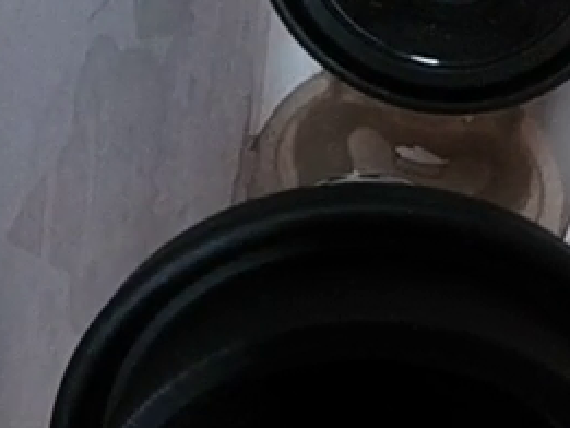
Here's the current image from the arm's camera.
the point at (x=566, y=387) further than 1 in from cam Yes
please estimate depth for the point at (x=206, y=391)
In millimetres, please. 83 mm from the camera.
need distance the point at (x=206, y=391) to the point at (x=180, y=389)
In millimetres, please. roughly 3 mm
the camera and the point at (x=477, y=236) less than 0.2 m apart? Yes
